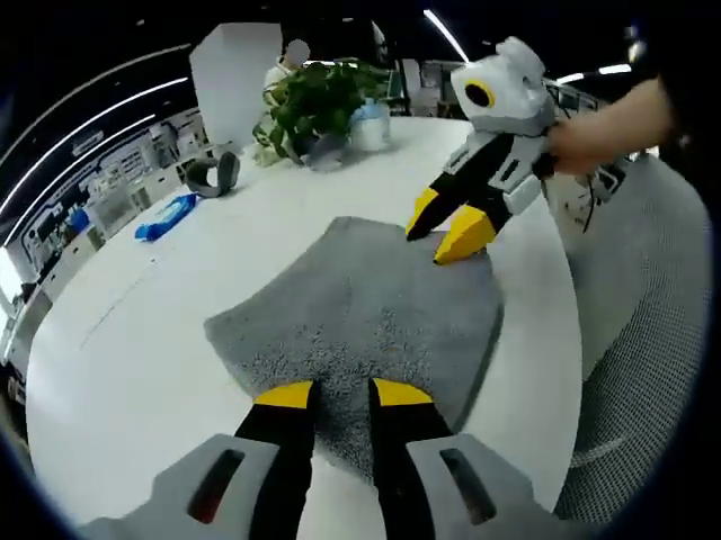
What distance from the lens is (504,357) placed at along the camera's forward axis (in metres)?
0.14

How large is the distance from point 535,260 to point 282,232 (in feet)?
1.06

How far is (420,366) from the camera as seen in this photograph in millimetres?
114

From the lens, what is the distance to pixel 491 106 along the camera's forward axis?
125 mm

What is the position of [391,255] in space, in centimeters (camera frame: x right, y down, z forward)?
(3.1, -1.4, 18.0)

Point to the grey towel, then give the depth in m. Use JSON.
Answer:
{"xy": [361, 326], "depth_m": 0.140}

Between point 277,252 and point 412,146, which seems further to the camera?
point 412,146

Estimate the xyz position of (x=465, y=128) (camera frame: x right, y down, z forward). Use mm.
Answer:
(559, -706, 902)

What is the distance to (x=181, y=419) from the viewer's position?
12.8 cm

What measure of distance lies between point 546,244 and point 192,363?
0.42 meters

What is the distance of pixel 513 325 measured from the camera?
0.521ft

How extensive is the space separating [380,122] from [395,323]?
0.58 m

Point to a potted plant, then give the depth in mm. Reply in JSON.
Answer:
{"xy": [316, 101], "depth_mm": 469}

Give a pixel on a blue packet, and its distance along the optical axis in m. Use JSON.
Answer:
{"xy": [167, 216], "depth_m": 0.430}

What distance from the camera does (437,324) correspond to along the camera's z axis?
0.427ft

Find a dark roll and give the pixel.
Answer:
(214,174)

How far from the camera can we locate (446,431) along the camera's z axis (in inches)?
2.42

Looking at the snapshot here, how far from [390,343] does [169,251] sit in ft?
1.37

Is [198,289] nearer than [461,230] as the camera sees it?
No

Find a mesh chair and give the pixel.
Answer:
(653, 315)

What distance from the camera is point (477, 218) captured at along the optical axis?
0.451ft

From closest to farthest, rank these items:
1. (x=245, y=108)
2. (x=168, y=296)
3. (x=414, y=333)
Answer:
1. (x=414, y=333)
2. (x=168, y=296)
3. (x=245, y=108)
